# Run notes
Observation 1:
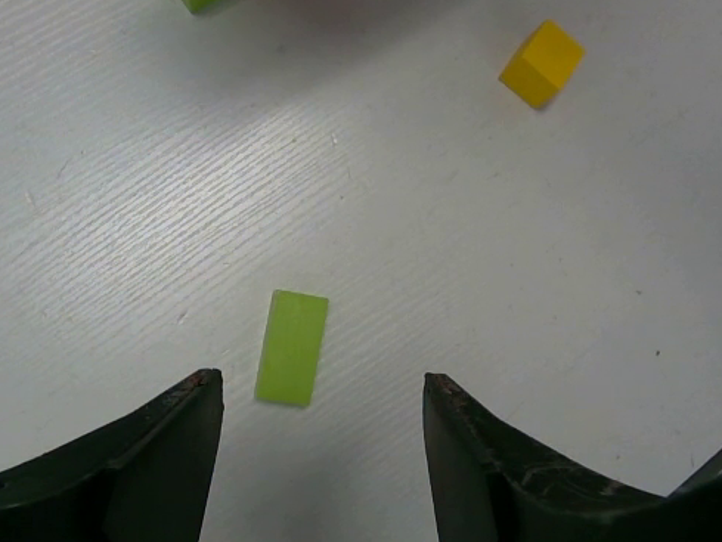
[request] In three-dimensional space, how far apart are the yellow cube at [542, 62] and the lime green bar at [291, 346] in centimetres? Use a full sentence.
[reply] Measured in 3D, the distance from the yellow cube at [542, 62] to the lime green bar at [291, 346] is 17.9 cm.
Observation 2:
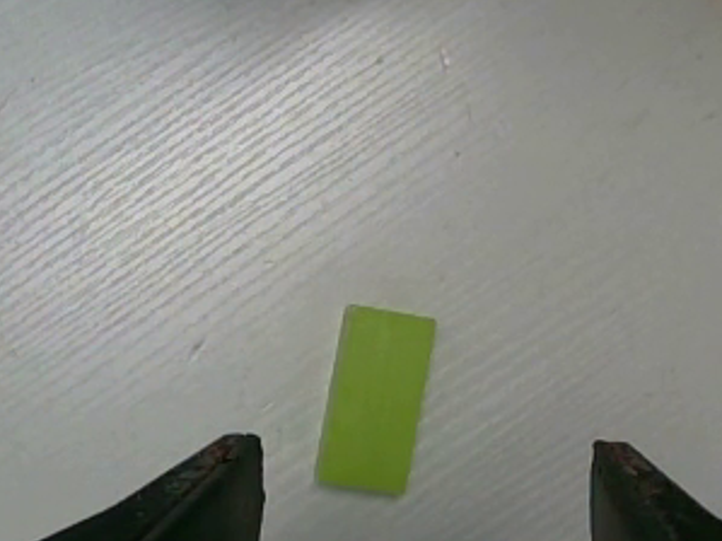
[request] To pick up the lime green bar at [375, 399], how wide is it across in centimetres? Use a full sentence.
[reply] The width of the lime green bar at [375, 399] is 2.6 cm.
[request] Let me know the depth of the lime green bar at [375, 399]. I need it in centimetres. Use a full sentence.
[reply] The estimated depth of the lime green bar at [375, 399] from the camera is 26.2 cm.
